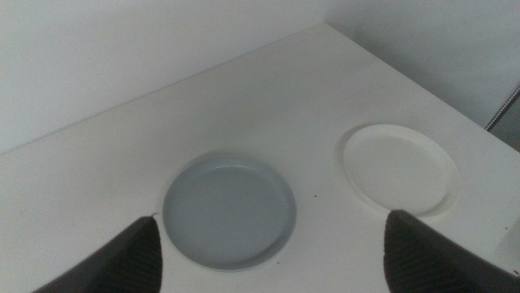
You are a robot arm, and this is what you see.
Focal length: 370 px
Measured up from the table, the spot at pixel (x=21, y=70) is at 13 cm.
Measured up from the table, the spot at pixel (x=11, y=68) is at 14 cm.
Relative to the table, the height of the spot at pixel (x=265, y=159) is 0 cm.
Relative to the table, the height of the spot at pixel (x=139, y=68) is 6 cm.
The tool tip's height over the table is 36 cm.
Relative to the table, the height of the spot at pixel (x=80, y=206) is 0 cm.
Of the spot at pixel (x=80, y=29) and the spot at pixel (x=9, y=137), the spot at pixel (x=9, y=137) is lower.
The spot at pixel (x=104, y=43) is 13 cm above the table.
